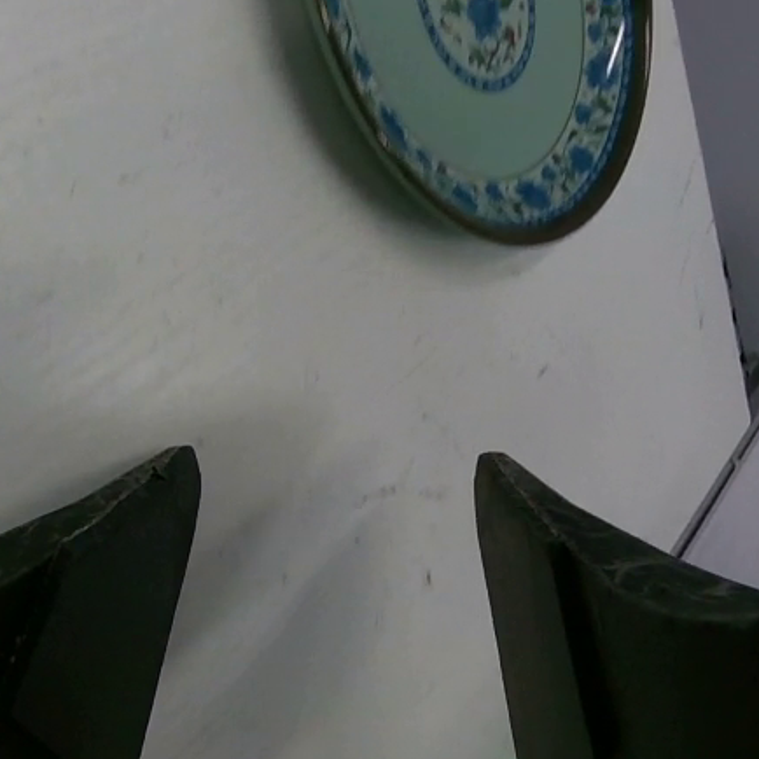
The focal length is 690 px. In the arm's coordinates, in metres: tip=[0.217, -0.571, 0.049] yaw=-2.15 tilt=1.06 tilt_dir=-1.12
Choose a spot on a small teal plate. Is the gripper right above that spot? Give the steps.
Small teal plate: at (495, 77)
Spot straight below the gripper: (264, 455)
Offset right in the picture ≈ 0.079 m
Offset up in the picture ≈ 0.110 m
Picture right, in the arm's axes = (cos(yaw), sin(yaw)) = (cos(-2.15), sin(-2.15)) = (-0.547, -0.837)
Picture up, in the arm's axes = (-sin(yaw), cos(yaw)) = (0.837, -0.547)
Move = offset right * picture right + offset up * picture up = 0.079 * (-0.547, -0.837) + 0.110 * (0.837, -0.547) = (0.049, -0.126) m
Target = tip + move = (0.217, -0.571) + (0.049, -0.126) = (0.266, -0.697) m
Distance to move = sqrt(0.049^2 + (-0.126)^2) = 0.135 m
Lined up (within 0.02 m)? 0.135 >= 0.02, so no
